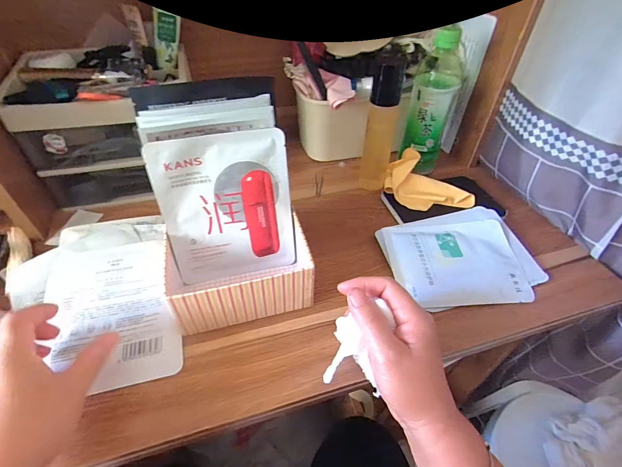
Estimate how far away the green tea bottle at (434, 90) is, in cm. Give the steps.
Opposite edges: (460, 25), (414, 169)
True size ≈ 22.6 cm
Size in pixels = sqrt((460 - 414)^2 + (169 - 25)^2) = 151 px
Focal length ≈ 330 px
Depth = focal length * true size / size in pixels = 330 * 22.6 / 151 = 49.4 cm
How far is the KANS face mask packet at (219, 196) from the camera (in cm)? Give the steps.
Opposite edges: (209, 134), (227, 278)
True size ≈ 15.7 cm
Size in pixels = sqrt((227 - 209)^2 + (278 - 134)^2) = 145 px
Depth = focal length * true size / size in pixels = 330 * 15.7 / 145 = 35.7 cm
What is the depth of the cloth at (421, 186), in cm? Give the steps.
Opposite edges: (402, 153), (471, 207)
True size ≈ 13.3 cm
Size in pixels = sqrt((471 - 402)^2 + (207 - 153)^2) = 88 px
Depth = focal length * true size / size in pixels = 330 * 13.3 / 88 = 49.9 cm
